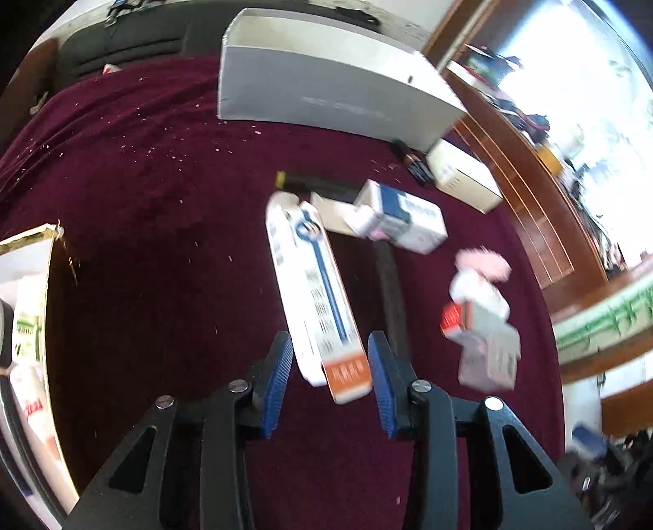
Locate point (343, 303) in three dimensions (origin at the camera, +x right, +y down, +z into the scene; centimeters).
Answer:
(1.0, 1.7, 15.2)

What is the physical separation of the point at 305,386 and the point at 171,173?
199 mm

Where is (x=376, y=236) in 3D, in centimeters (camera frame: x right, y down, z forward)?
(4.0, -3.2, 19.9)

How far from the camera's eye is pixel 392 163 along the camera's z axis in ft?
0.902

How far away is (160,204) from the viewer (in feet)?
0.516

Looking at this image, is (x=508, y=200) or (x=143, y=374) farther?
(x=508, y=200)

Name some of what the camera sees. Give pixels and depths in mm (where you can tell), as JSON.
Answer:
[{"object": "long white box", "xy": [314, 294], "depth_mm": 148}, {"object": "cardboard box", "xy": [37, 294]}]

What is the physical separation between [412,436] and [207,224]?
6.97 inches

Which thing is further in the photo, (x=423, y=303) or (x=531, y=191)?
(x=531, y=191)

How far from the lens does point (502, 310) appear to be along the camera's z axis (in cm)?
19.3

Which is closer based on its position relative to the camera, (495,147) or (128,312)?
(128,312)

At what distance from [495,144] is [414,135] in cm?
75.6

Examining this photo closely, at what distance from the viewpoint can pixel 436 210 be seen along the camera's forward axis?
20.7 centimetres

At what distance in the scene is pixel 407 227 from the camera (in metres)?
0.190

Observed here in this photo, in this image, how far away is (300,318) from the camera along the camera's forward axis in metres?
0.143

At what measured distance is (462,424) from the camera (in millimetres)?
62

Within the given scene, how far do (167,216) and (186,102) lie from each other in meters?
0.177

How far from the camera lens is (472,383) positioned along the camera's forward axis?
17.6cm
